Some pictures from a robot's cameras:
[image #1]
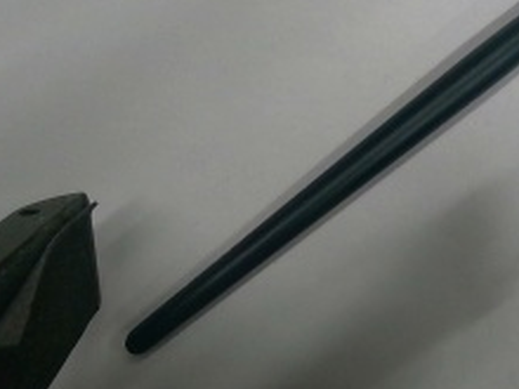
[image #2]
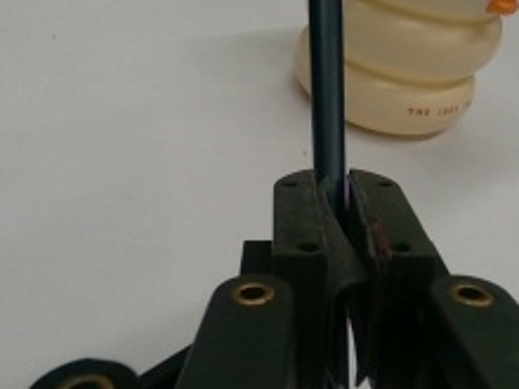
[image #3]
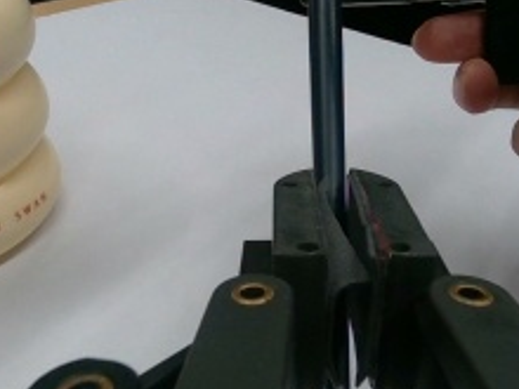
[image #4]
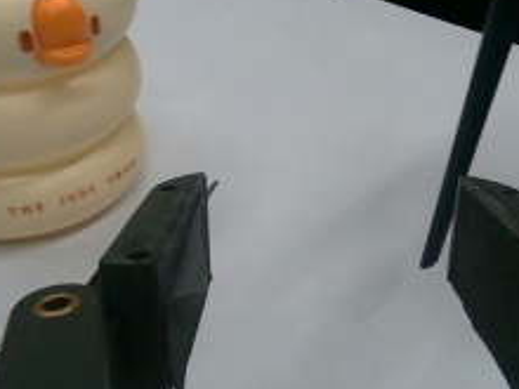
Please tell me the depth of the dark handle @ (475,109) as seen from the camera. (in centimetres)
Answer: 13.3
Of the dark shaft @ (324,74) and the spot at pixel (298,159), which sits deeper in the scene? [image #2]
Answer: spot at pixel (298,159)
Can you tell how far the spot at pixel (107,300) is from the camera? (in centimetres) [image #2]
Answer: 16.7
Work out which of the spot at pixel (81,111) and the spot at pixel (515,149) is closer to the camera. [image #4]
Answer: spot at pixel (81,111)
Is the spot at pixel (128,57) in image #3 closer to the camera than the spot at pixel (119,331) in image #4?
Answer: no
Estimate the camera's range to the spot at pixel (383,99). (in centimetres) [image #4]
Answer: 32.9
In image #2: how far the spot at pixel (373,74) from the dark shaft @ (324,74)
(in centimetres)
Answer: 16.1
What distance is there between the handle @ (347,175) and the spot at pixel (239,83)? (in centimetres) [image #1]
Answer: 2.9
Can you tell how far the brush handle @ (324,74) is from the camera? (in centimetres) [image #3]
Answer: 9.8
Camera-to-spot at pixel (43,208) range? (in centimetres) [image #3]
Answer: 21.0
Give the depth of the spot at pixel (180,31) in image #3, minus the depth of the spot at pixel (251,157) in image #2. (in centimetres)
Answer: 20.7
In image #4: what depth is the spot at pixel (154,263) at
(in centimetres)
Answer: 7.1
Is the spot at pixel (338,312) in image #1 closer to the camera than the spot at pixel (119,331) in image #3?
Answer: yes
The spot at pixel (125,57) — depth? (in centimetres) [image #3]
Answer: 38.6
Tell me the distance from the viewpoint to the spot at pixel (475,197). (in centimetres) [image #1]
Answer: 10.6
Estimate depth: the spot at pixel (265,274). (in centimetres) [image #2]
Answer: 7.6
